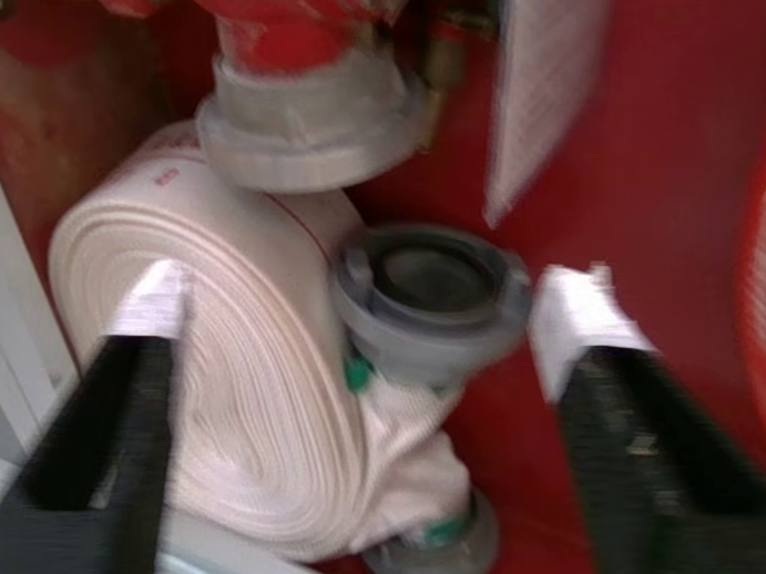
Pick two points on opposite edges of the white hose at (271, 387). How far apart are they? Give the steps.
Real span ≈ 28.4 cm
Edge pixels: (142, 147), (359, 549)
Span in pixels = √((359 - 142)² + (549 - 147)²) = 457 px
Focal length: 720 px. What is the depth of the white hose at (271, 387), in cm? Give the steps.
Depth = focal length · real span / span in pixels = 720 · 28.4 / 457 = 44.7 cm
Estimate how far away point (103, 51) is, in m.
0.411
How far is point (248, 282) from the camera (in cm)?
35.6
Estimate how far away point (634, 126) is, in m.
0.331
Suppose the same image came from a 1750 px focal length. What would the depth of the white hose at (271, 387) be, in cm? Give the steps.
Depth = focal length · real span / span in pixels = 1750 · 28.4 / 457 = 108.8 cm
